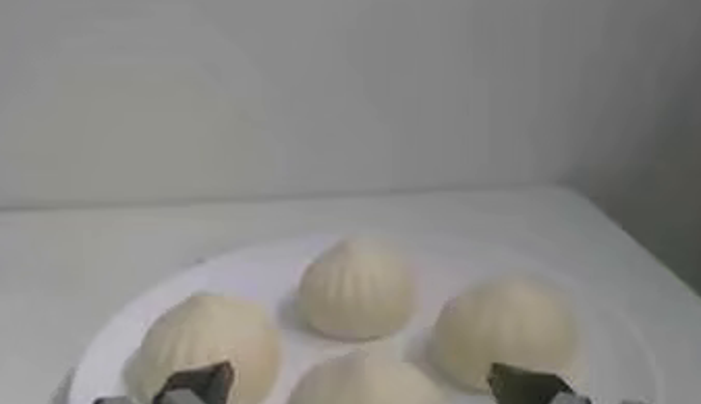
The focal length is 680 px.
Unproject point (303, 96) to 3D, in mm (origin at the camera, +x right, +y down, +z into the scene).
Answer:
(-46, -102, 659)

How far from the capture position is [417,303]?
0.478 meters

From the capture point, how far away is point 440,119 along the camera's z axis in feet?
2.224

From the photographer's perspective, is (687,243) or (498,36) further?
(687,243)

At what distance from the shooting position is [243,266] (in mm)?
498

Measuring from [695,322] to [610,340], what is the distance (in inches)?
3.91

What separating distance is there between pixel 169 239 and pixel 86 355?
21.1cm

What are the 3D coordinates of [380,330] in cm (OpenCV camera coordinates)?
(1.9, 8.3, 43.6)

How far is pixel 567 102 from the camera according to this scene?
68.2 cm

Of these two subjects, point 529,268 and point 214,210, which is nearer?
point 529,268

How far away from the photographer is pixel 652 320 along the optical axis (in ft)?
1.536

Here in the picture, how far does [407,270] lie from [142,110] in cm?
33.8

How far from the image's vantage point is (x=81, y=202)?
0.669 meters

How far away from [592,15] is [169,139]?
424 mm

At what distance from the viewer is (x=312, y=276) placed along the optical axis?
0.448 metres

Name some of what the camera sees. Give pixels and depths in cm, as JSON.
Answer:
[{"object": "plate", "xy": [260, 274], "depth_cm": 49.5}]

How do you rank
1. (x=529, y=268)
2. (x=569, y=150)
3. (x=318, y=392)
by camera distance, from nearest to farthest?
(x=318, y=392), (x=529, y=268), (x=569, y=150)

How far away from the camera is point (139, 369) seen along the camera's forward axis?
371mm
